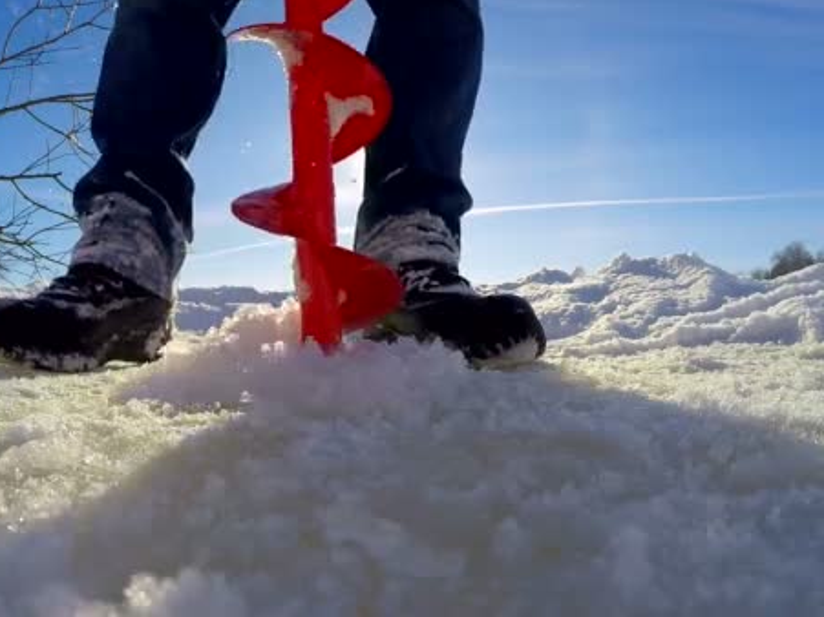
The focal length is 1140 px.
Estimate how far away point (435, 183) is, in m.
1.392
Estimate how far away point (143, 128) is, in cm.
139.6
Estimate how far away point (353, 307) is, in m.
1.194
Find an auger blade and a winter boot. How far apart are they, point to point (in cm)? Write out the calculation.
Auger blade: at (338, 83), depth ≈ 122.0 cm
Winter boot: at (94, 298), depth ≈ 125.6 cm
Difference across the image ≈ 35.2 cm
Depth difference = 125.6 − 122.0 = 3.6 cm
Total distance = √(difference across the image² + depth difference²) = √(35.2² + 3.6²) = 35.4 cm
